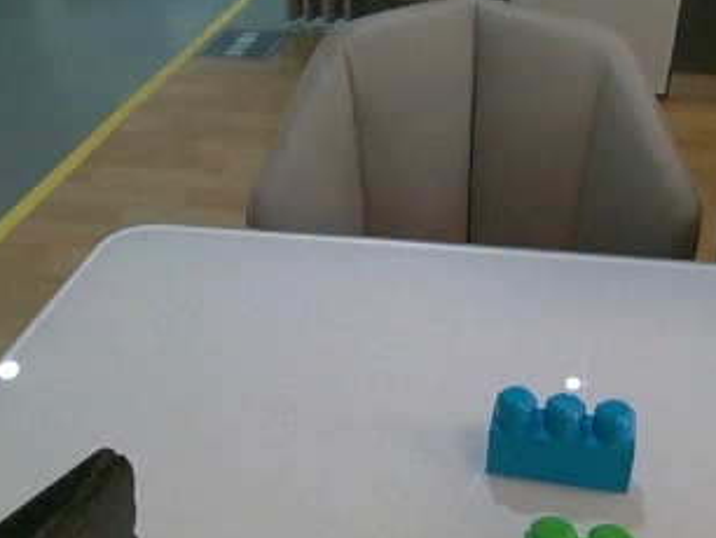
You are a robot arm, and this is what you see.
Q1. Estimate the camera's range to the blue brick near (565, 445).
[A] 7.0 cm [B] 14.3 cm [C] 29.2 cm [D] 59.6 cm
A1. [D] 59.6 cm

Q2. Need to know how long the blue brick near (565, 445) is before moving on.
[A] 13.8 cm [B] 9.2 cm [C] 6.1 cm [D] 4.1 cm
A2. [B] 9.2 cm

